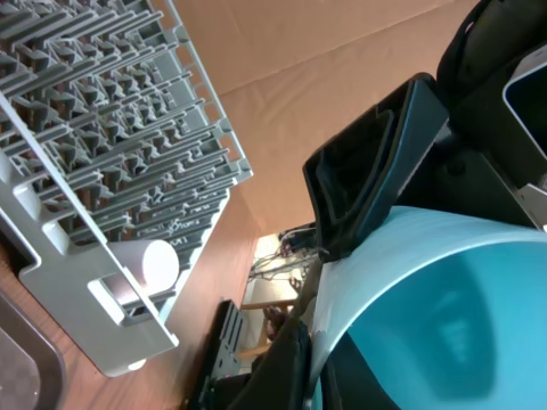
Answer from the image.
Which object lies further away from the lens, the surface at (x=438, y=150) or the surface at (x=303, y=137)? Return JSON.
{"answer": "surface at (x=303, y=137)"}
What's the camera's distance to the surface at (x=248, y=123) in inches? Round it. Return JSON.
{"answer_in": 36}
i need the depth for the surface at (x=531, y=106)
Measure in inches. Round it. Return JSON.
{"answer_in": 5}
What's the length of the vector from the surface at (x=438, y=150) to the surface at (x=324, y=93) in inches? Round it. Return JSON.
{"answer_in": 29}
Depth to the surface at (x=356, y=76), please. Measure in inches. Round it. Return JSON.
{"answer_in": 33}
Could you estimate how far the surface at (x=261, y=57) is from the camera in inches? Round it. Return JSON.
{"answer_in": 33}
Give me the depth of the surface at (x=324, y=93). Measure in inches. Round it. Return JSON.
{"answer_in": 34}
